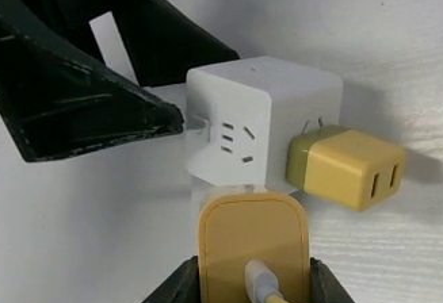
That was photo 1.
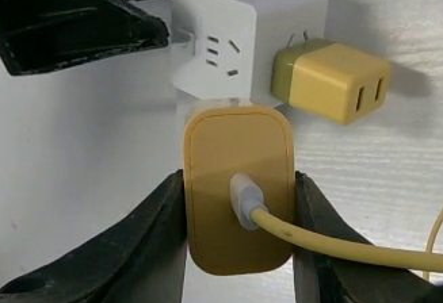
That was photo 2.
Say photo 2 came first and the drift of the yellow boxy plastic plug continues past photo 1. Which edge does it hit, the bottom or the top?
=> The bottom
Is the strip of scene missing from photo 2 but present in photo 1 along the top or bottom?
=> Top
